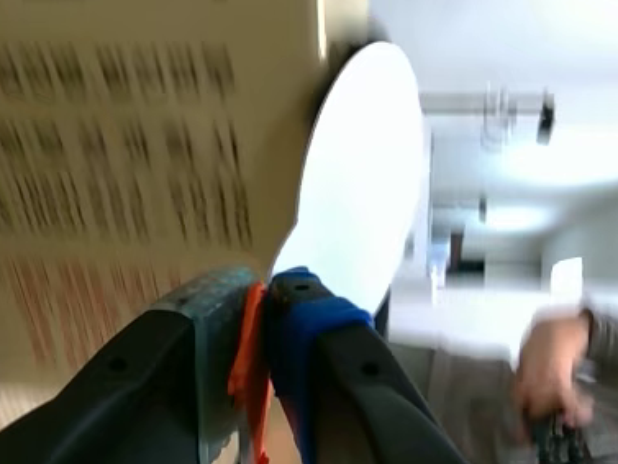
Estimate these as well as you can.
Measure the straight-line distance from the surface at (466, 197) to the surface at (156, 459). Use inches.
109.3 inches
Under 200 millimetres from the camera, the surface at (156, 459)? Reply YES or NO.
YES
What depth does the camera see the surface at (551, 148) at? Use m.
2.475 metres
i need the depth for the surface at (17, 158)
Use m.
0.149 metres
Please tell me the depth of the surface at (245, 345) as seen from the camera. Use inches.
4.1 inches
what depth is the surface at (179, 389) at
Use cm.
8.8 centimetres
